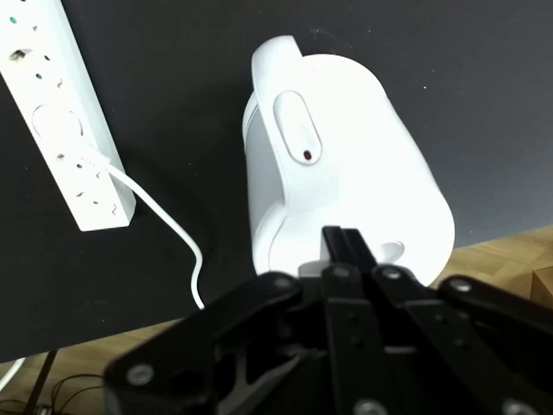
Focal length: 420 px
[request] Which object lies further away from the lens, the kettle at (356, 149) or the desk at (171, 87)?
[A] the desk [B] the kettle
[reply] A
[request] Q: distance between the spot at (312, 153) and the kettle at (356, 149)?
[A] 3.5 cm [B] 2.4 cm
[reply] B
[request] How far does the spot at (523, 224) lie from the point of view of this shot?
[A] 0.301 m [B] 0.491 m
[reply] B
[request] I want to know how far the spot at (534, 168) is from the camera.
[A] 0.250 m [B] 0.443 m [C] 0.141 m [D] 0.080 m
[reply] B
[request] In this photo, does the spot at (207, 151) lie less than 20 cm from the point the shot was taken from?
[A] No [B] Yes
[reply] A
